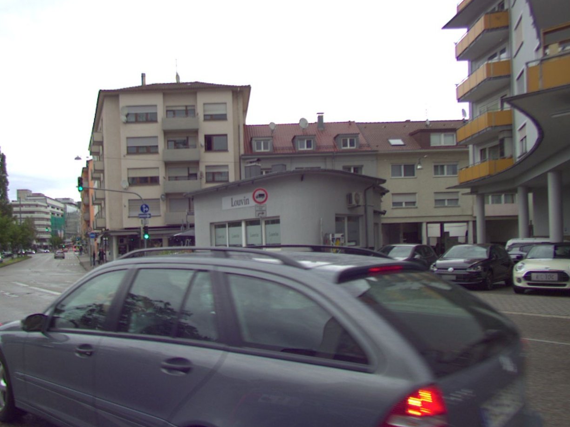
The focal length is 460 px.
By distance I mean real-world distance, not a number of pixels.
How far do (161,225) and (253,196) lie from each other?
2689 cm

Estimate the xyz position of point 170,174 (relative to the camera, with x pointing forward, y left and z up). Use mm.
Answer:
(43150, 10862, 3643)

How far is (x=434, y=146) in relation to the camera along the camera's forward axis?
47.6 metres

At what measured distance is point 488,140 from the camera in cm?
3238

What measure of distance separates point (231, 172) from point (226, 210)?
72.0 ft

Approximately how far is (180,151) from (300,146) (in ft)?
38.4

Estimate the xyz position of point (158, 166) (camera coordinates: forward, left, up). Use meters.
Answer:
(42.44, 11.80, 4.26)

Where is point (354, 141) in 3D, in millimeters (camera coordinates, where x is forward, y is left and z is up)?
(46497, -6456, 6636)

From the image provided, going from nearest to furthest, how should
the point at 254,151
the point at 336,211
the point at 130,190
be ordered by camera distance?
the point at 336,211, the point at 130,190, the point at 254,151

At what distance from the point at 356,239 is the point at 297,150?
2524 cm

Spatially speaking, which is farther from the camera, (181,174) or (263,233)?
(181,174)

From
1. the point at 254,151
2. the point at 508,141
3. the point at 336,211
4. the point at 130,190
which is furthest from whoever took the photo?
the point at 254,151

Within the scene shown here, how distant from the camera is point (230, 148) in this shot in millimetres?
43566

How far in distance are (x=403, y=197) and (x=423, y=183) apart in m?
2.26

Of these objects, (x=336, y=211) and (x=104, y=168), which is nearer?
(x=336, y=211)

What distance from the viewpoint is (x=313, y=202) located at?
1855 cm

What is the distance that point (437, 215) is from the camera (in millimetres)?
46287

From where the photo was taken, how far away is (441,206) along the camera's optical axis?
152 feet

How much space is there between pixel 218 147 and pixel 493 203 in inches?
1077

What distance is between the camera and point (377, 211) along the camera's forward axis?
2488 cm

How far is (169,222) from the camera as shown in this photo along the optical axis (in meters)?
41.8

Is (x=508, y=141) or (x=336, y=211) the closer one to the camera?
(x=336, y=211)

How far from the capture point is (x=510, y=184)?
99.3 ft
